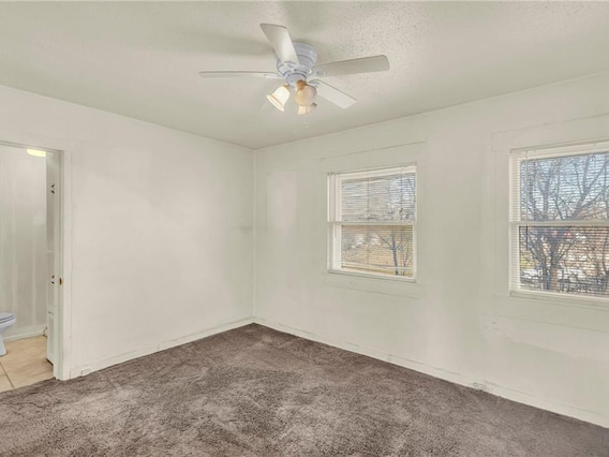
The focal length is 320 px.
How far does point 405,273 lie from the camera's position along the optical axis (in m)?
3.31

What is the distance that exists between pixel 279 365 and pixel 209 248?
67.8 inches

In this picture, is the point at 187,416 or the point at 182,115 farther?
the point at 182,115

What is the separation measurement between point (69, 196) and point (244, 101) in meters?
1.82

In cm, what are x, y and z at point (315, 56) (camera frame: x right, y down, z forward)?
(7, -106, 198)

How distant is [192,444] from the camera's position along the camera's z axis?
81.8 inches

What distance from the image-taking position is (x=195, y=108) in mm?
3028

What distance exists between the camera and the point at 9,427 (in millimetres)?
2237

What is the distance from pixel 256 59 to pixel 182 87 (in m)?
0.80

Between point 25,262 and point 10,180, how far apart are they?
1037mm

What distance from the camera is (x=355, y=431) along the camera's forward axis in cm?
221

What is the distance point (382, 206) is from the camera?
137 inches

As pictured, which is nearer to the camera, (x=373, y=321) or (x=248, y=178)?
(x=373, y=321)

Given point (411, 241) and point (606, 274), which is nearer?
point (606, 274)

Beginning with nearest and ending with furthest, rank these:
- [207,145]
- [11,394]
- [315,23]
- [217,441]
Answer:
[315,23], [217,441], [11,394], [207,145]

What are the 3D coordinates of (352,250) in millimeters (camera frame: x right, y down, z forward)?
(557, 255, 3754)

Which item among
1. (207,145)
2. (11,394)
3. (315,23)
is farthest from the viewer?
(207,145)

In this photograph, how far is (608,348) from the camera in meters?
2.24

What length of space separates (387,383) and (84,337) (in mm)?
2832

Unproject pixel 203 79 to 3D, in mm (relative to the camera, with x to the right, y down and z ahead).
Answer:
(-755, -1108, 2423)

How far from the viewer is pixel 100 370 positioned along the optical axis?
3.11 meters

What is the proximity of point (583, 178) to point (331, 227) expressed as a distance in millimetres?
2324

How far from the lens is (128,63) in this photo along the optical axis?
7.17ft
